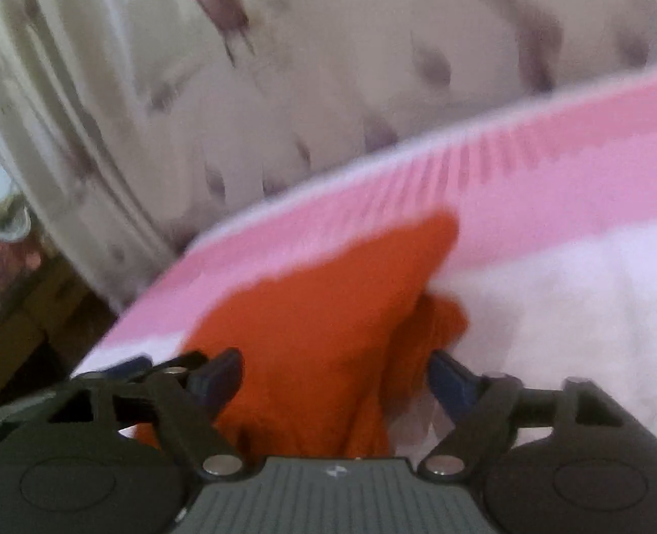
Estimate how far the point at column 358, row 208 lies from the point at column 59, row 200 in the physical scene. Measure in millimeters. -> 1039 millimeters.
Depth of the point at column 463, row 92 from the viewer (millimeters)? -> 483 millimeters.
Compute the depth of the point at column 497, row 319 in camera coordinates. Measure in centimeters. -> 21.3 centimeters.
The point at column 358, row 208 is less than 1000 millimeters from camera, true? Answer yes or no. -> Yes.
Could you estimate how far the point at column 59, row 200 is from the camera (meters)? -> 0.973 meters.
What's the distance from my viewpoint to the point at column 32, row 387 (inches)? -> 34.5 inches.
